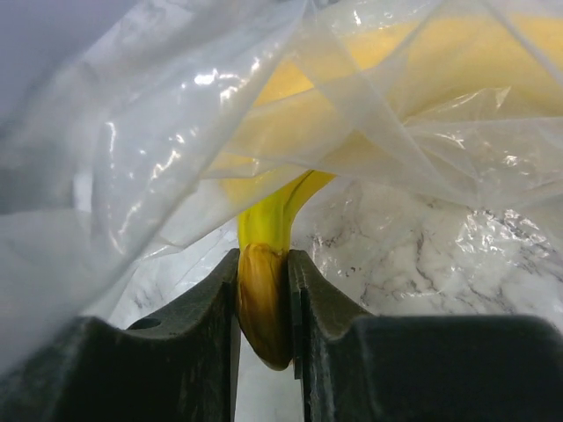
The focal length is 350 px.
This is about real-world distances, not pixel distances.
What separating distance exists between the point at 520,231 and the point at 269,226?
107 mm

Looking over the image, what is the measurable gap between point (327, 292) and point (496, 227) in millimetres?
100

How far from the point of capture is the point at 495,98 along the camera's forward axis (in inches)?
6.90

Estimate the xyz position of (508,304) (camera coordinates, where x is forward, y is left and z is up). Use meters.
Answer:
(0.137, -0.090, -0.037)

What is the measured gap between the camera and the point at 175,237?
0.819ft

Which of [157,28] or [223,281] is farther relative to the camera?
[157,28]

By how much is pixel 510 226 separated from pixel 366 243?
0.064m

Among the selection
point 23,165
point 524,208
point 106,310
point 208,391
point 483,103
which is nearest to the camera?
point 208,391

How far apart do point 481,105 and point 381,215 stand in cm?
7.7

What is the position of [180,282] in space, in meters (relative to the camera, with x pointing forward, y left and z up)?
(0.230, 0.068, -0.046)

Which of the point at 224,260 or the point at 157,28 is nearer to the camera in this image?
the point at 224,260

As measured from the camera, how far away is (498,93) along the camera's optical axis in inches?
6.93

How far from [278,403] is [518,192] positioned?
0.147 meters

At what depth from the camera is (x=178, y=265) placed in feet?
0.778

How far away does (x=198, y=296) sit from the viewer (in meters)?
0.092

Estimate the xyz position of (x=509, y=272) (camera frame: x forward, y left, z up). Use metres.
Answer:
(0.141, -0.093, -0.025)

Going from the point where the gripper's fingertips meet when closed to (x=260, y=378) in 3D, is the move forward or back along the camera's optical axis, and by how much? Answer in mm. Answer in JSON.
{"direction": "forward", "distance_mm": 26}

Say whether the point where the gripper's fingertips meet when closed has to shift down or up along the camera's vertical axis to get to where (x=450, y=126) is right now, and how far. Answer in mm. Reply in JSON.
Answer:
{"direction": "up", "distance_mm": 63}

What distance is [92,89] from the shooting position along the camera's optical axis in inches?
13.59

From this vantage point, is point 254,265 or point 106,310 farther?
point 106,310

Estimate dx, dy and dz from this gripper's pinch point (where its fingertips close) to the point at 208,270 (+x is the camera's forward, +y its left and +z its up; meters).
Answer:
(0.073, 0.041, -0.019)

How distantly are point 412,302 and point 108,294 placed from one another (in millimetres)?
226

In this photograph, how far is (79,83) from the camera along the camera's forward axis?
0.342m

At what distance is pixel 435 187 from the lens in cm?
17.0

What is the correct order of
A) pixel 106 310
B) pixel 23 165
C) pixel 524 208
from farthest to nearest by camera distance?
pixel 23 165
pixel 106 310
pixel 524 208

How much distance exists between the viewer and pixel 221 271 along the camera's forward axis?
4.47 inches

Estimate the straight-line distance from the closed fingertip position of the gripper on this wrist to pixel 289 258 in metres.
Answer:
0.023
